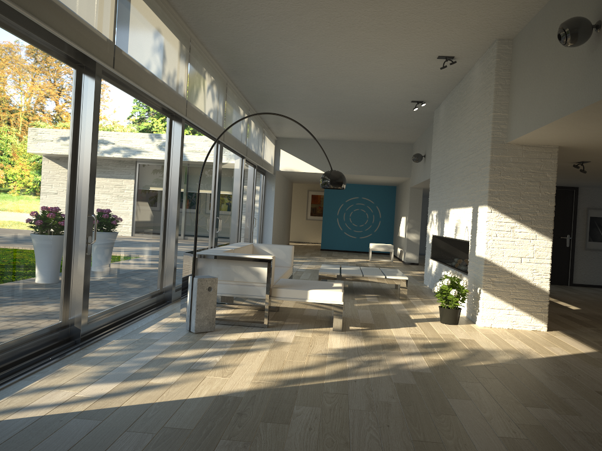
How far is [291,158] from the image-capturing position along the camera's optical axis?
44.0 ft

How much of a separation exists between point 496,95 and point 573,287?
20.2 ft

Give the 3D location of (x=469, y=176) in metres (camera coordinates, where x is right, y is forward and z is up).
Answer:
(2.05, 6.35, 0.60)

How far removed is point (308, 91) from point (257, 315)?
420 cm

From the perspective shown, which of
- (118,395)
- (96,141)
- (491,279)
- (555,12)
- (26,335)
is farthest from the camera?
(491,279)

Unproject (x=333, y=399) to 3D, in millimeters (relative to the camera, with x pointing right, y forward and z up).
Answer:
(191, 3061, -1014)

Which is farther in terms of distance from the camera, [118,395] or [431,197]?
[431,197]

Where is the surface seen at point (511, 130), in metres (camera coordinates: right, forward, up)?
(2.16, 5.34, 0.97)

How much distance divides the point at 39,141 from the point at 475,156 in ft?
15.1

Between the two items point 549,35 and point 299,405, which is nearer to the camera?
point 299,405

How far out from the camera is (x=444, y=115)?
8239mm

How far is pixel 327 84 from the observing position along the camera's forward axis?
777 cm

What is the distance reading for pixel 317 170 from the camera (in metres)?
13.4

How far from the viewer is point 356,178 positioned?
47.9 feet

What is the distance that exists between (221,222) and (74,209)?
4.28m

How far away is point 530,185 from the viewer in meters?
5.49

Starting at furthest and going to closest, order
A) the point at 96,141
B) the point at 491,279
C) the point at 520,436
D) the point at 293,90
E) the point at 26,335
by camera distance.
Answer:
the point at 293,90 → the point at 491,279 → the point at 96,141 → the point at 26,335 → the point at 520,436

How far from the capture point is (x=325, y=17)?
17.0 ft

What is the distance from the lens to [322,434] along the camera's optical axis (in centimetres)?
256

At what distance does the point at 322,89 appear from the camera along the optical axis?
321 inches

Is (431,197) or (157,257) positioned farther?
(431,197)

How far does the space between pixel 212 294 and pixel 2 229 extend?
1.82 m

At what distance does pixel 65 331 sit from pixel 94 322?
0.30 m
